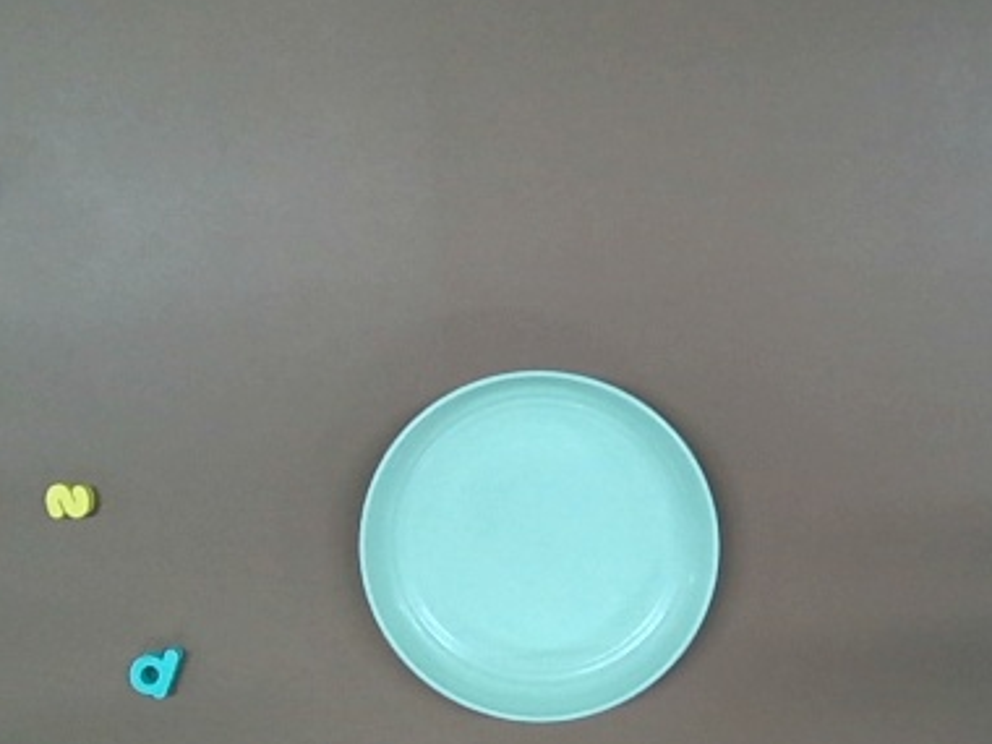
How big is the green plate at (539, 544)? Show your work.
Real size ≈ 20.0 cm
Edges: (358, 546), (721, 546)
Size in the image = 721 − 358 = 363 px
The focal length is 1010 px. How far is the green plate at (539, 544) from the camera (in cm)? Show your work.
Distance = focal length × real size ÷ size in the image = 1010 × 20.0 ÷ 363 = 55.6 cm
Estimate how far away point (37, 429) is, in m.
0.576
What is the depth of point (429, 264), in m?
0.562
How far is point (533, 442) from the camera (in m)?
0.567
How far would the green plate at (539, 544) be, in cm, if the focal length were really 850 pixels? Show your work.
Distance = focal length × real size ÷ size in the image = 850 × 20.0 ÷ 363 = 46.8 cm
